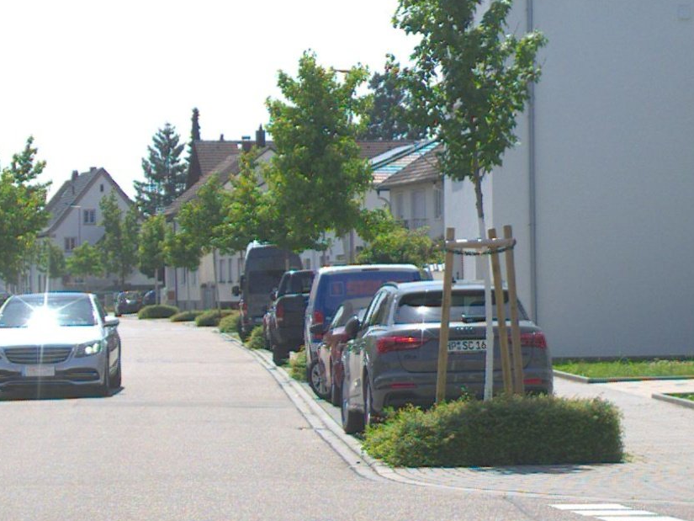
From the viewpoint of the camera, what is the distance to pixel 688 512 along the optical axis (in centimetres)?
1875

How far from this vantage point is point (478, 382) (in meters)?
27.4

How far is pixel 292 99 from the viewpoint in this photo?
50.0 m

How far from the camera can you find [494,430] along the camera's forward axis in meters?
24.0

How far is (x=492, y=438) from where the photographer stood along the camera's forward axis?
24001mm

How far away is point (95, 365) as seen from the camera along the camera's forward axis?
4143 centimetres

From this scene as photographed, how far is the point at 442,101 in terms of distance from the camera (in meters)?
25.5

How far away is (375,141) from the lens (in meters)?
49.1

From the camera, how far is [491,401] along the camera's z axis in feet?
80.4
